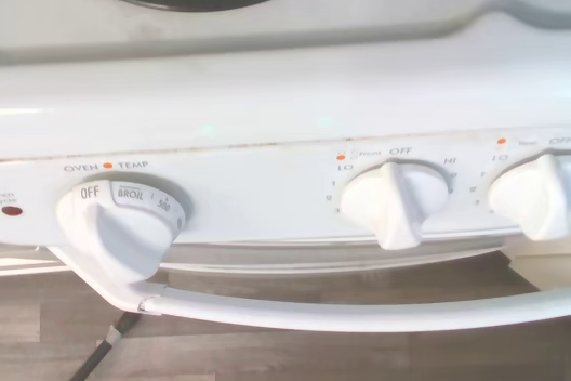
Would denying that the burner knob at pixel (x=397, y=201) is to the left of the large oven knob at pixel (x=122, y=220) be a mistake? no
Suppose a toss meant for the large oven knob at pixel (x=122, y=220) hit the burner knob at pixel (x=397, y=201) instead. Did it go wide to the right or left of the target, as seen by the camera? right
